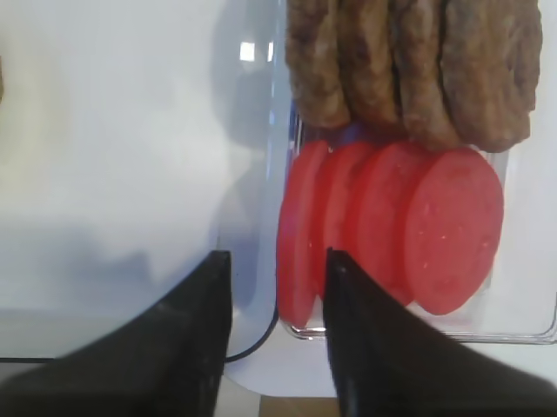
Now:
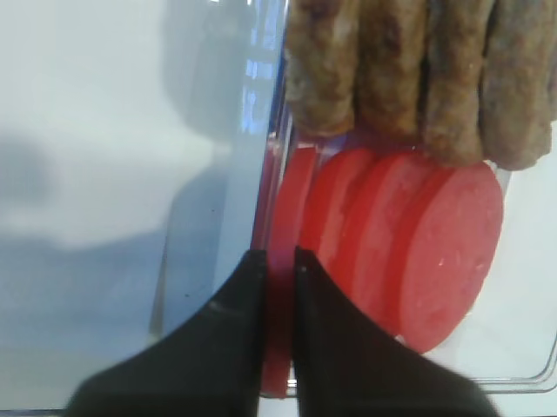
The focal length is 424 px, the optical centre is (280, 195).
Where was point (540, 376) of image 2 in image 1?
[547, 332]
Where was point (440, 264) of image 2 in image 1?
[443, 236]
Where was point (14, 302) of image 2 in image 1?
[109, 282]
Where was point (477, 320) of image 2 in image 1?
[498, 299]
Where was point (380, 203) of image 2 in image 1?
[379, 180]
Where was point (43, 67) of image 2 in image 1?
[128, 105]
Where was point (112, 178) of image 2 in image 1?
[178, 183]
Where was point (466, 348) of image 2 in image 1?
[491, 327]
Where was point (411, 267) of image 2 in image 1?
[412, 233]
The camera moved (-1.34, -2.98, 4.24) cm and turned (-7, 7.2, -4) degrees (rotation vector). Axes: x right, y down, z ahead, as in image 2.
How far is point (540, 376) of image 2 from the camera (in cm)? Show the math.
Same point in image 1: (547, 332)
Lens distortion: small
With the camera's turn undone = (547, 332) rotated by (7, -7.2, 4) degrees = (463, 284)
Disparity in y = 284 - 376 = -92 px
Pixels from centre = 284 - 195 = 89 px
Depth = (focal length * move down - pixels from centre * move ahead) / disparity = (424 * (-2.98) - 89 * 4.24) / (-92) = (-1263.52 - 377.36) / (-92) = -1640.88 / (-92) = 17.8 cm
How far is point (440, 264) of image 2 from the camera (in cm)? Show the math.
Same point in image 1: (443, 236)
Lens distortion: small
With the camera's turn undone = (443, 236) rotated by (7, -7.2, 4) degrees = (382, 192)
Disparity in y = 192 - 264 = -72 px
Pixels from centre = 192 - 195 = -3 px
Depth = (focal length * move down - pixels from centre * move ahead) / disparity = (424 * (-2.98) - (-3) * 4.24) / (-72) = (-1263.52 - (-12.72)) / (-72) = -1250.8 / (-72) = 17.4 cm
